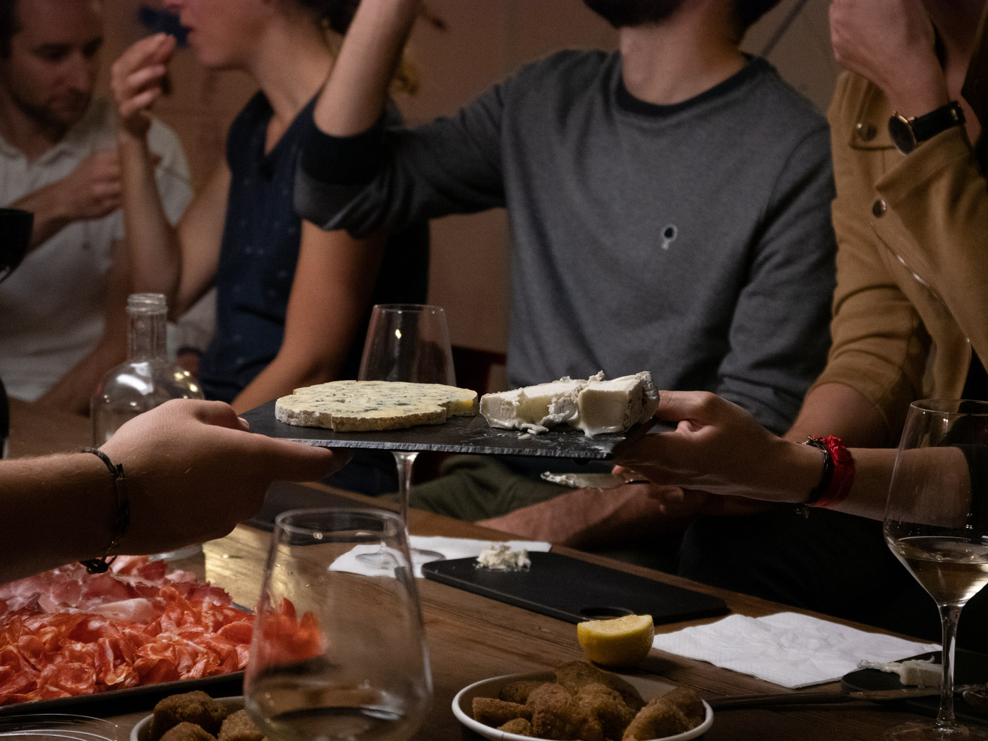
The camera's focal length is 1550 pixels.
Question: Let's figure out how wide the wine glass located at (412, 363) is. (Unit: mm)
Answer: 78 mm

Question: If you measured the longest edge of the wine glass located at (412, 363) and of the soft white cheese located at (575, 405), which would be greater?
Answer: The wine glass

